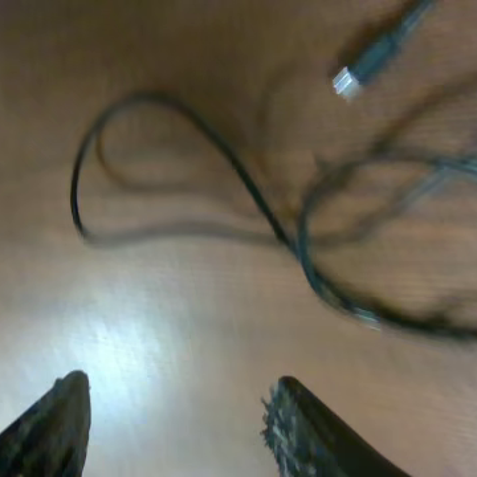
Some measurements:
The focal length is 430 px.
What distance is the plug at [349, 80] from the robot's fingertips? No need to be exact. roughly 13 cm
